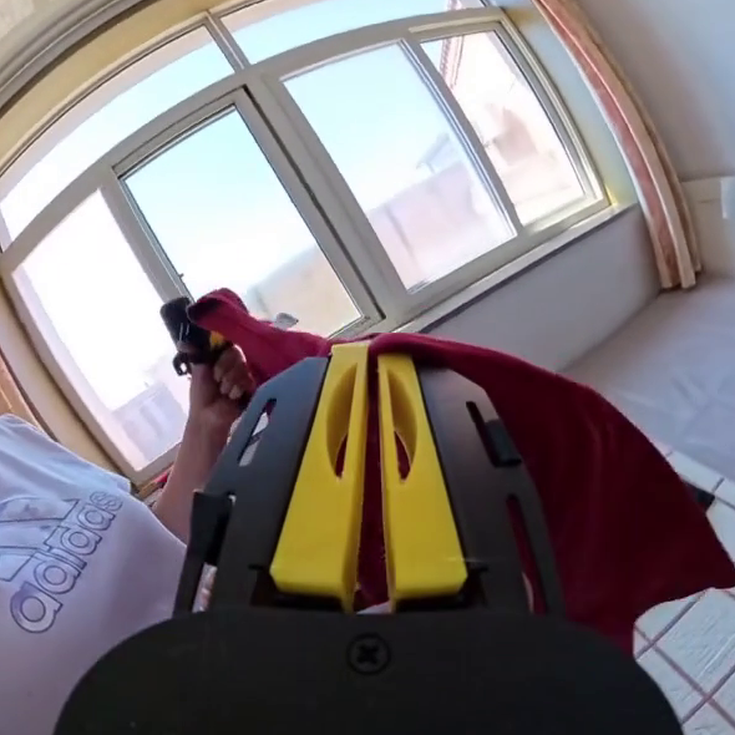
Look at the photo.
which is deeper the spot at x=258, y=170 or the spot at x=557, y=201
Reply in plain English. The spot at x=557, y=201 sits farther back.
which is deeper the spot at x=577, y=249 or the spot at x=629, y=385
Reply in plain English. The spot at x=577, y=249 sits farther back.
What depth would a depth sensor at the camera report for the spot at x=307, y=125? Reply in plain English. Somewhere near 125cm.
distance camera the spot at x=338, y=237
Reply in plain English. Roughly 136cm from the viewpoint.
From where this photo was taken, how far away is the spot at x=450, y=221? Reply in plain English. Somewhere near 144cm.
